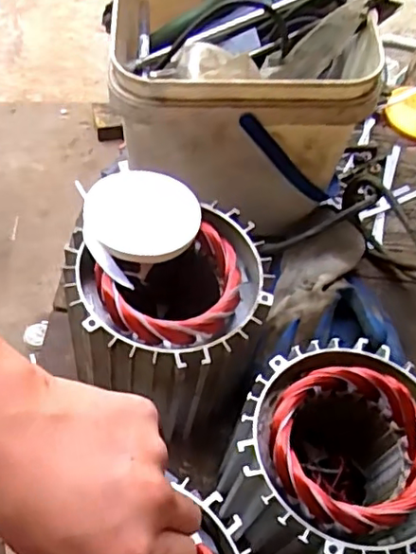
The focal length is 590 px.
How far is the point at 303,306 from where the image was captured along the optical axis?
1.678ft

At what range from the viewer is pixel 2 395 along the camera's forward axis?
244mm

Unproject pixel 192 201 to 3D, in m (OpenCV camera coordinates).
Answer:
(-0.012, -0.054, 0.427)

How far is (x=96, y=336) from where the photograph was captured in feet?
1.239

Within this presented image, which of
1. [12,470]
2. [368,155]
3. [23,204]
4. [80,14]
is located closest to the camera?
[12,470]

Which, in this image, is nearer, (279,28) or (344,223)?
(279,28)

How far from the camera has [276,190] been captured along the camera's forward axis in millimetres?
538

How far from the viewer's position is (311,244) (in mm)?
560

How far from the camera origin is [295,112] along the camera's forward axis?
1.487 ft

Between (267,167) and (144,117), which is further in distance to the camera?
(267,167)

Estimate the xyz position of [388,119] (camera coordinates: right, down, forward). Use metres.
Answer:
(0.204, -0.178, 0.700)

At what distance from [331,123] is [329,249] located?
0.446 ft

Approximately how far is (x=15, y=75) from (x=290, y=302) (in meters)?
2.227

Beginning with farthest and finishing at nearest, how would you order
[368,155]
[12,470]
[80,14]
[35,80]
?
[80,14] > [35,80] > [368,155] > [12,470]

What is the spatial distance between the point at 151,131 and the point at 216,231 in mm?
103

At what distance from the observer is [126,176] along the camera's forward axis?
1.415ft

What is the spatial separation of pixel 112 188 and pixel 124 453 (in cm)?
22.0

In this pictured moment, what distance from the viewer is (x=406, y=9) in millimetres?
2222

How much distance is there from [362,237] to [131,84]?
0.261m

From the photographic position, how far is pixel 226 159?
1.645 feet

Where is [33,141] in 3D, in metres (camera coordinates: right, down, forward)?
(-0.553, -0.427, 1.857)

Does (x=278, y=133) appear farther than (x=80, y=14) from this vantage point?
No

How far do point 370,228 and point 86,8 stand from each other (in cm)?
242.8
